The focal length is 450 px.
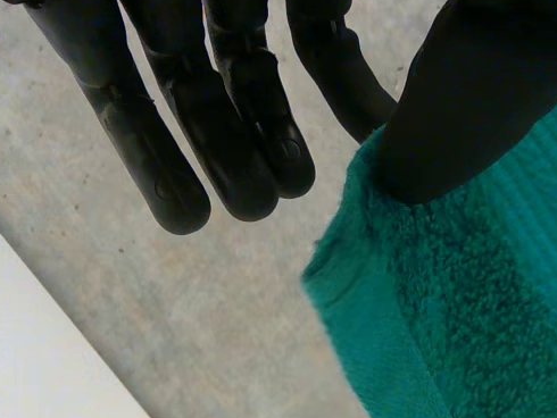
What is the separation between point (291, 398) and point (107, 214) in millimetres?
402

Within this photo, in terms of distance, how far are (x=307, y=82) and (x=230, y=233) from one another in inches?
10.49

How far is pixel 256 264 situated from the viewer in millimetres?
694

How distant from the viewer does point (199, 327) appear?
0.688 m

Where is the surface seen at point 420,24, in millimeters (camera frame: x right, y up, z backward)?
(229, 298, -717)

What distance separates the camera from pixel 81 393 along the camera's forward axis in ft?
1.870

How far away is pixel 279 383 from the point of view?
0.688 metres

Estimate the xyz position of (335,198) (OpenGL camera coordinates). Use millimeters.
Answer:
(91, 17, -705)

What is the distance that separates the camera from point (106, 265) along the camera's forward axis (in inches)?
27.12

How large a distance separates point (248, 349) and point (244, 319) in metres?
0.046

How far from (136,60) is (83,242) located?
28.9cm

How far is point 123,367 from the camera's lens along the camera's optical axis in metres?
0.683

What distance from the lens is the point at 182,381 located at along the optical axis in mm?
684

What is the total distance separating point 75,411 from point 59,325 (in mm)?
144

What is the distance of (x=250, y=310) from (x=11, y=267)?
13.55 inches

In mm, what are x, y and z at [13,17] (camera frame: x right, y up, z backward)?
(-400, 289, -700)

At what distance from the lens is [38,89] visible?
0.697m

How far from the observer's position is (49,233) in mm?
688
